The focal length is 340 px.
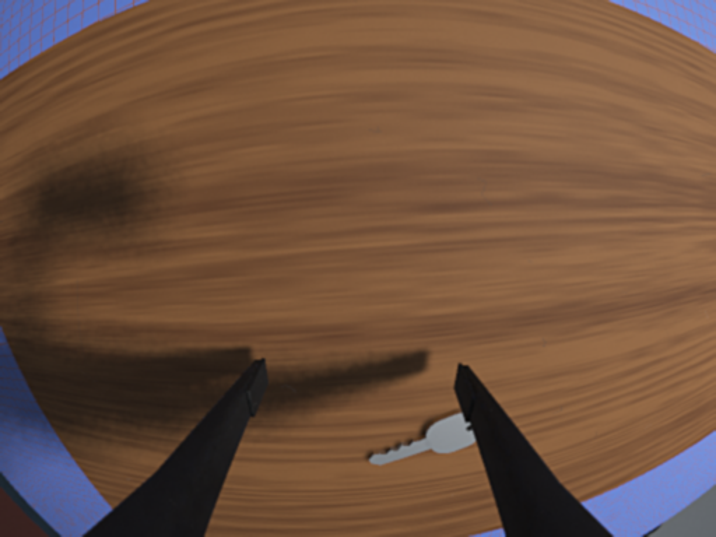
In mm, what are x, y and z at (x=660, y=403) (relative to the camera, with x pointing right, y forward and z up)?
(189, 143, -84)

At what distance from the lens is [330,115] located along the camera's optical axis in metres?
0.090

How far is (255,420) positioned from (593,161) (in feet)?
0.530

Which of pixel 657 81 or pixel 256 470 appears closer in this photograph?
pixel 657 81

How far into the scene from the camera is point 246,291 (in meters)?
0.107

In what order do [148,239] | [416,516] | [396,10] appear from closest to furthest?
1. [396,10]
2. [148,239]
3. [416,516]

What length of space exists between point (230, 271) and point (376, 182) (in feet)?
0.177

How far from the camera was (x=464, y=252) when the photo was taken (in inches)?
4.15

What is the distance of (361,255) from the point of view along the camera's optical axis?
105 mm

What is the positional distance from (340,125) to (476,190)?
1.77 inches

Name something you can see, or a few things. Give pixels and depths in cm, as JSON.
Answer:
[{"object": "key", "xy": [435, 438], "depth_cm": 12.9}]

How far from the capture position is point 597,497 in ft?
0.575

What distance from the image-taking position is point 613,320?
11.8 centimetres

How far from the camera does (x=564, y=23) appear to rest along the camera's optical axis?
79mm

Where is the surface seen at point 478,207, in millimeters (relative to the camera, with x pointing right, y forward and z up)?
(37, 101, 19)

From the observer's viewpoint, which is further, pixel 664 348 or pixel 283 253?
pixel 664 348

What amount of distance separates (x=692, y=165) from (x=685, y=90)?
34 mm

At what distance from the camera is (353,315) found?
111 millimetres
